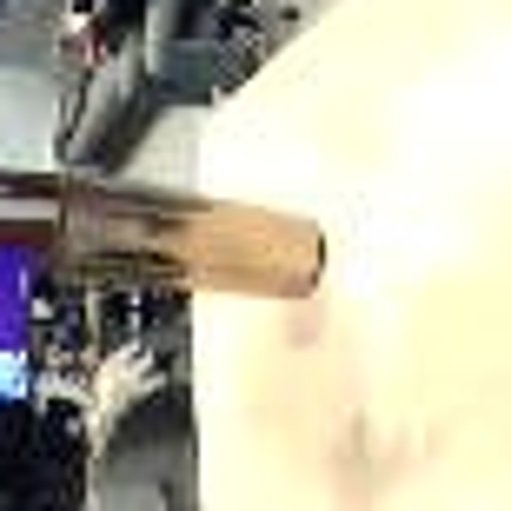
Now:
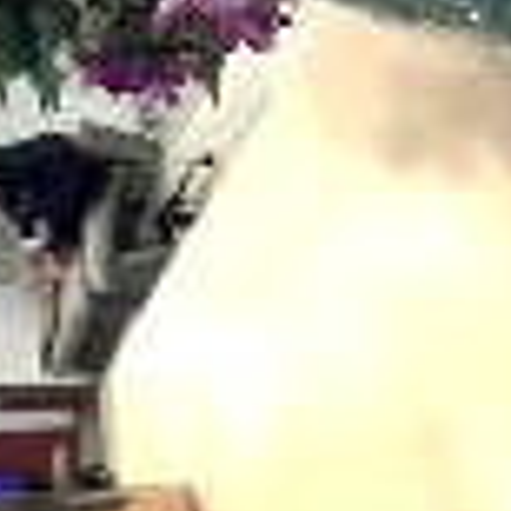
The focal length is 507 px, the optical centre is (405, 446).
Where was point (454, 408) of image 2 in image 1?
out of view
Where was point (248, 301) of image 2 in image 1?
[416, 70]
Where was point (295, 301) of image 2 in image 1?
[484, 75]
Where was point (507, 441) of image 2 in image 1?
out of view
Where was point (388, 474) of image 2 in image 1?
out of view
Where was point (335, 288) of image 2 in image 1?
out of view
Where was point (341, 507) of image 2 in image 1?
[510, 263]
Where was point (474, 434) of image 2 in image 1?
out of view
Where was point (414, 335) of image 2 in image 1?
out of view
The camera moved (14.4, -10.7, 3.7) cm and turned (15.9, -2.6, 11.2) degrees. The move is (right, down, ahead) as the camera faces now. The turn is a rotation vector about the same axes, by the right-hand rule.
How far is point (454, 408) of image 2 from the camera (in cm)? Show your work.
Match in image 1: out of view, so can't triangulate
Depth ≈ 32.8 cm
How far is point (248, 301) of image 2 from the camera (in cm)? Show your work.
Match in image 1: (416, 70)
Lens distortion: too large to triangulate
Depth ≈ 54.4 cm
